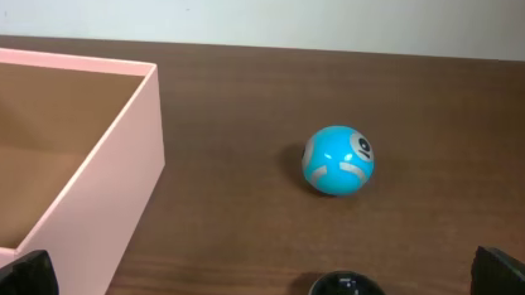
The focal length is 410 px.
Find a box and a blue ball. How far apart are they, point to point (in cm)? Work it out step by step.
Box: at (8, 138), depth ≈ 38.5 cm
Blue ball: at (338, 151), depth ≈ 32.7 cm
Gap across the image ≈ 30.0 cm
Depth gap = 38.5 - 32.7 = 5.8 cm
Distance = √(gap across the image² + depth gap²) = √(30.0² + 5.8²) = 30.6 cm
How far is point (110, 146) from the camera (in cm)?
24.5
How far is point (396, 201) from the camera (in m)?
0.356
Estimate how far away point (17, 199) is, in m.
0.332
